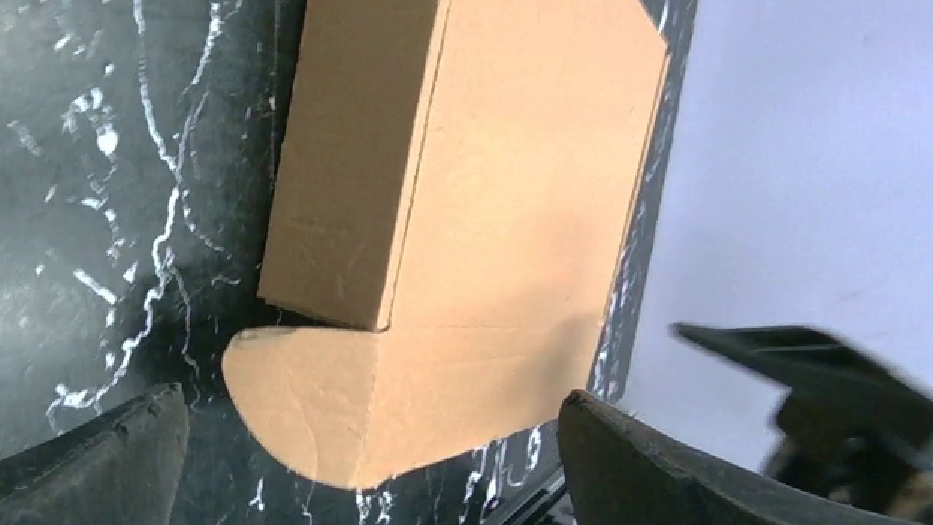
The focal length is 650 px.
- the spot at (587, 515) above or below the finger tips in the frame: below
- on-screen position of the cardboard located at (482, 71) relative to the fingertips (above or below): above
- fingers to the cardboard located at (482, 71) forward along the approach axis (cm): 13.8
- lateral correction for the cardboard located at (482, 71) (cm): right: 3.9
